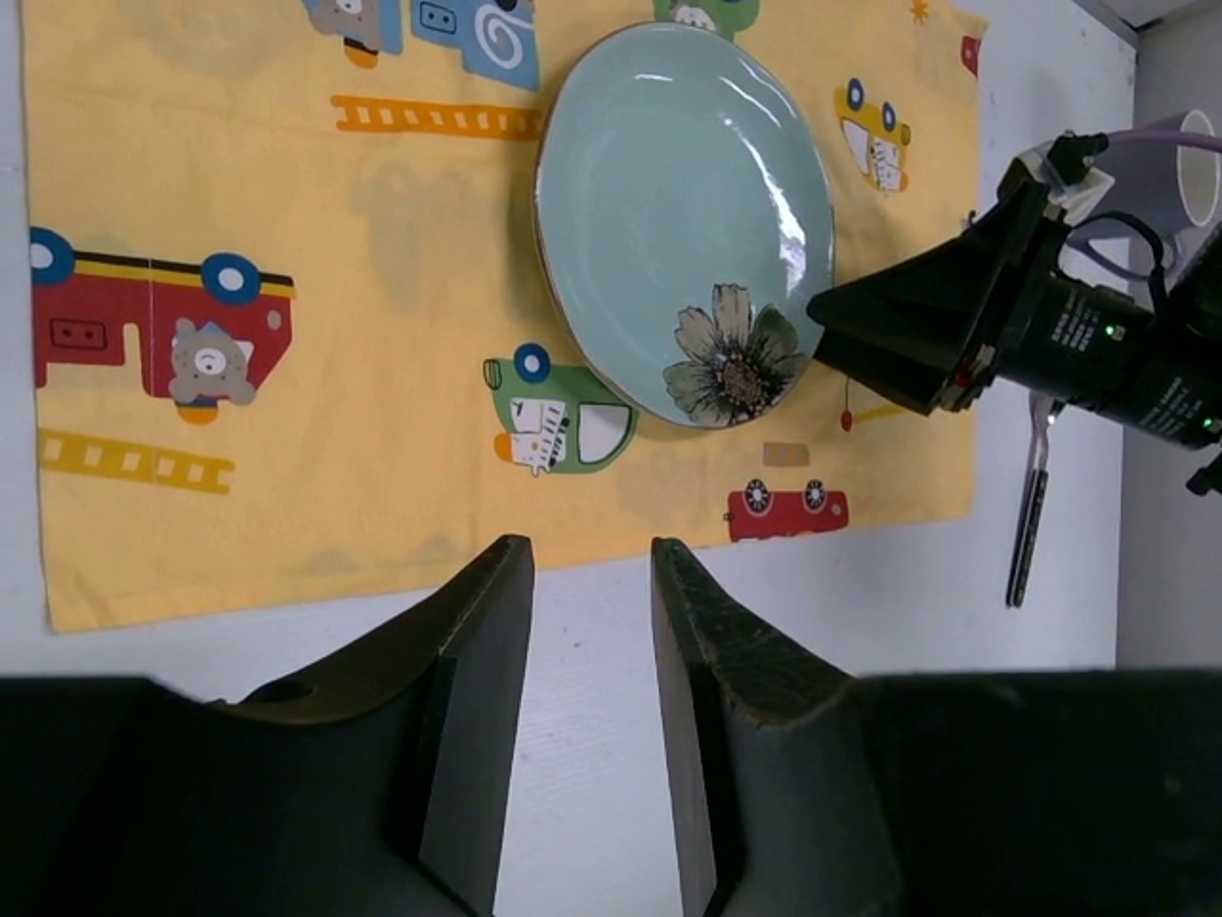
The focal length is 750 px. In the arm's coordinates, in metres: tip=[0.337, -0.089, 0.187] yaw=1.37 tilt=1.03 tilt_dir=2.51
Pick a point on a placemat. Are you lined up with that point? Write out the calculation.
Placemat: pixel (312, 381)
Spot straight below the gripper: (344, 513)
Gap right in the image: about -0.012 m
Gap up in the image: about 0.051 m
Image right, in the arm's axes = (cos(yaw), sin(yaw)) = (cos(1.37), sin(1.37)) = (0.199, 0.980)
Image up, in the arm's axes = (-sin(yaw), cos(yaw)) = (-0.980, 0.199)
Move = gap right * image right + gap up * image up = -0.012 * (0.199, 0.980) + 0.051 * (-0.980, 0.199) = (-0.052, -0.002) m
New position = tip + move = (0.337, -0.089) + (-0.052, -0.002) = (0.285, -0.091) m
Distance to move = sqrt((-0.052)^2 + (-0.002)^2) = 0.052 m
Lined up (within 0.02 m)? 0.052 >= 0.02, so no
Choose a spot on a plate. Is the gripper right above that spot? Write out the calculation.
Plate: pixel (684, 205)
Spot straight below the gripper: (344, 513)
Gap right in the image: about 0.166 m
Gap up in the image: about 0.151 m
Image right, in the arm's axes = (cos(yaw), sin(yaw)) = (cos(1.37), sin(1.37)) = (0.199, 0.980)
Image up, in the arm's axes = (-sin(yaw), cos(yaw)) = (-0.980, 0.199)
Move = gap right * image right + gap up * image up = 0.166 * (0.199, 0.980) + 0.151 * (-0.980, 0.199) = (-0.115, 0.193) m
New position = tip + move = (0.337, -0.089) + (-0.115, 0.193) = (0.222, 0.104) m
Distance to move = sqrt((-0.115)^2 + 0.193^2) = 0.225 m
Lined up (within 0.02 m)? 0.225 >= 0.02, so no
